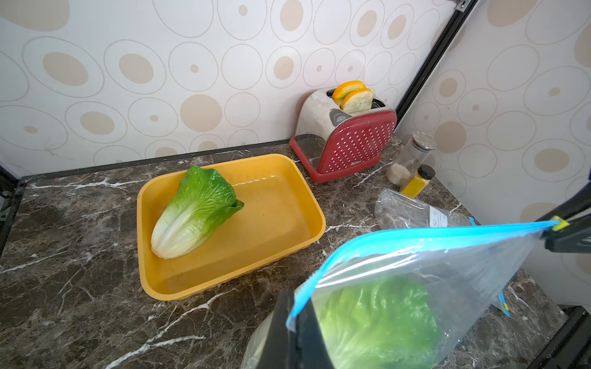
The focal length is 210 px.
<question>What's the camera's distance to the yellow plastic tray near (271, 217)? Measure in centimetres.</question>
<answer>51.3</answer>
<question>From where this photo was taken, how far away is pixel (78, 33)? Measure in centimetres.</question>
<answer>36.1</answer>
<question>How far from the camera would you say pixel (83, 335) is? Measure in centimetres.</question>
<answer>33.1</answer>
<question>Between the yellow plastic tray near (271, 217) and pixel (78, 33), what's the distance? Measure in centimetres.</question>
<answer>48.4</answer>
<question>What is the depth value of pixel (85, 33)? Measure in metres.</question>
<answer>0.364</answer>
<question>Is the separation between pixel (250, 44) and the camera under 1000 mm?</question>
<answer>yep</answer>
